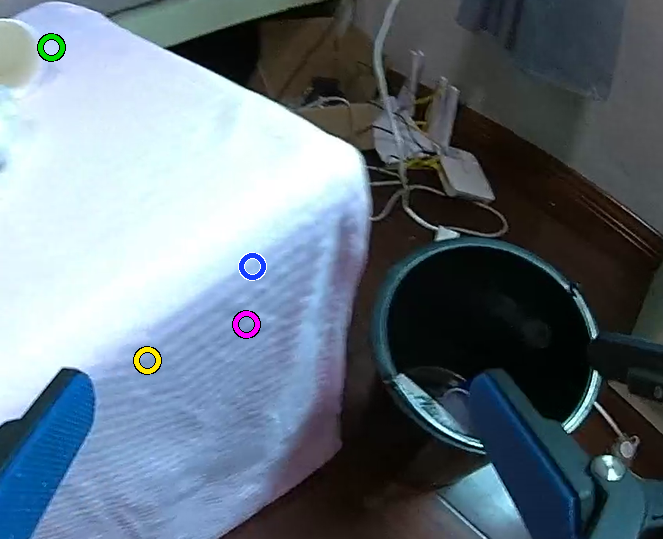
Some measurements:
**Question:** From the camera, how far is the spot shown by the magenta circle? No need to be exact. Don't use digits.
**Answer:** nine inches

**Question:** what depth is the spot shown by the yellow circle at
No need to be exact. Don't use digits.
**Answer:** seven inches

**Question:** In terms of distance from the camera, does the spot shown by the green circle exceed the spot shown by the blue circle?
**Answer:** yes

